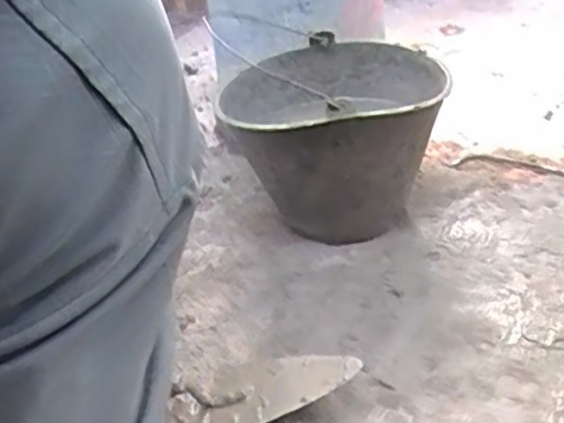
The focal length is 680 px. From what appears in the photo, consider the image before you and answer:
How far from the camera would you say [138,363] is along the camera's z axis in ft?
0.889

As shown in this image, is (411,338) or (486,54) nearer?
(411,338)

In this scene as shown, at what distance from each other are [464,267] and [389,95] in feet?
0.802

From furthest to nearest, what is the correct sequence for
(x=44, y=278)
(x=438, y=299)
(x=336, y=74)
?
(x=336, y=74) → (x=438, y=299) → (x=44, y=278)

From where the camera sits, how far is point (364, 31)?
101.0cm

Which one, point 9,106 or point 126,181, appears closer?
point 9,106

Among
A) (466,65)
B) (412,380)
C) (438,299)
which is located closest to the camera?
(412,380)

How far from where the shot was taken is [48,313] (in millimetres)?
230

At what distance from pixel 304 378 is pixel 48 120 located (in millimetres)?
489

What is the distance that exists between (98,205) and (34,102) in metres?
0.040

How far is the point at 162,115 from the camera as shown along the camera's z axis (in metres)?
0.230

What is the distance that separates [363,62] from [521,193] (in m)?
0.274

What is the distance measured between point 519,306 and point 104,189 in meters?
0.605

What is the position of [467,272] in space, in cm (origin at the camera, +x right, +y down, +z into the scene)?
(21.8, 7.2, 78.5)

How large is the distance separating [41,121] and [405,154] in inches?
24.53

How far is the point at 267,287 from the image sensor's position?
2.662 ft

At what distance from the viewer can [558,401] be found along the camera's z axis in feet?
2.029

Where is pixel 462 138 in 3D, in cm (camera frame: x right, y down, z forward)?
(30.5, -12.3, 112.7)

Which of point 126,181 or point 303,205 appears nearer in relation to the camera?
point 126,181

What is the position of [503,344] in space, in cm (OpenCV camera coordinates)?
(22.8, 13.7, 68.5)

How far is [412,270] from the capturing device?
0.792m

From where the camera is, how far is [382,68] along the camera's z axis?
2.913 feet

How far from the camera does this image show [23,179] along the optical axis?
203 millimetres
